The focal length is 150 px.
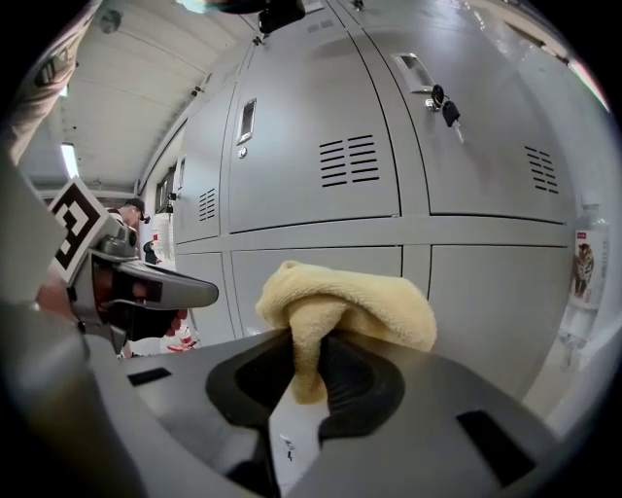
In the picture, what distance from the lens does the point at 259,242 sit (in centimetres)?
20.9

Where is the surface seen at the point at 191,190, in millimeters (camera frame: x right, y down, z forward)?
(-295, -154, 290)

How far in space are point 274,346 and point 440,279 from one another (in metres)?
0.163

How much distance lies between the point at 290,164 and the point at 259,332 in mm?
270

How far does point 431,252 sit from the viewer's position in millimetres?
124

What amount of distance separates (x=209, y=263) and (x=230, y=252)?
0.083 metres

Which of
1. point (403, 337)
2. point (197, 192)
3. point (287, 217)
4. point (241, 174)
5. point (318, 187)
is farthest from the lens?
point (197, 192)

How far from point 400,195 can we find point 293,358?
172 mm

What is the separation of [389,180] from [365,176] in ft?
0.082

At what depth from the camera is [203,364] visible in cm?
4.5

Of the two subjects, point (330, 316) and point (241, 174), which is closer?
point (330, 316)

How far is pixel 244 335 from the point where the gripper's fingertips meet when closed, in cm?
21.8

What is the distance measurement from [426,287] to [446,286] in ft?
0.075

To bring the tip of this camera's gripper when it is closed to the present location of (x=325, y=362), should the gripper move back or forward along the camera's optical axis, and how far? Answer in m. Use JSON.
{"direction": "back", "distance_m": 0.024}

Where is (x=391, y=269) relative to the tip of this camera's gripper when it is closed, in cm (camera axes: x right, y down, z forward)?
(9.1, -3.4, 3.6)

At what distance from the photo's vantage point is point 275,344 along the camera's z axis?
0.073m

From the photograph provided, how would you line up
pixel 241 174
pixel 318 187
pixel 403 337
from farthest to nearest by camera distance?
pixel 241 174
pixel 318 187
pixel 403 337

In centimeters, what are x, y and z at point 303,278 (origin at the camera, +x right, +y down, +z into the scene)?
(-0.5, 1.7, 9.3)

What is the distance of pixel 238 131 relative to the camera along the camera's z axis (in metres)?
0.213

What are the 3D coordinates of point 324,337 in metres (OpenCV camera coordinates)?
(0.008, 0.053, 0.085)

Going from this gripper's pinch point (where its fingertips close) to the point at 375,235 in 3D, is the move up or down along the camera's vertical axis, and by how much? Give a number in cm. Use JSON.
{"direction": "up", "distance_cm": 7.0}

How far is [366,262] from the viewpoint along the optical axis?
0.152 m

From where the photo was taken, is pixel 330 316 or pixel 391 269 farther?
pixel 391 269

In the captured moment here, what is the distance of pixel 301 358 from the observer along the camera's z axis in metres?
0.086

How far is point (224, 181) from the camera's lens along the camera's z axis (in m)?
0.235

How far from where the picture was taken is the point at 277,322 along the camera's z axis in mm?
95

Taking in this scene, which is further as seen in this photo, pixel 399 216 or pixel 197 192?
pixel 197 192
